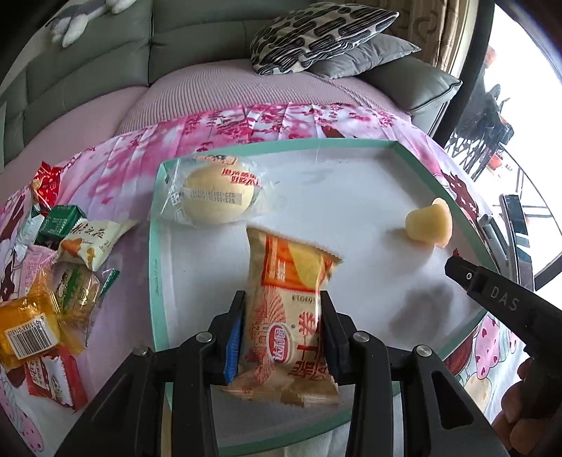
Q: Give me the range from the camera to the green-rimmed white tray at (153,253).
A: 5.0 in or so.
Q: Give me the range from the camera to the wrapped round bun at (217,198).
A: 5.3 in or so.
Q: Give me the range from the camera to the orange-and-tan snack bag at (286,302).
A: 3.7 in or so.
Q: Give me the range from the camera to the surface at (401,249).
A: 6.8 in or so.
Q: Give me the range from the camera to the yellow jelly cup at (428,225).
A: 6.2 in or so.
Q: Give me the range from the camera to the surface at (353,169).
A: 9.1 in or so.
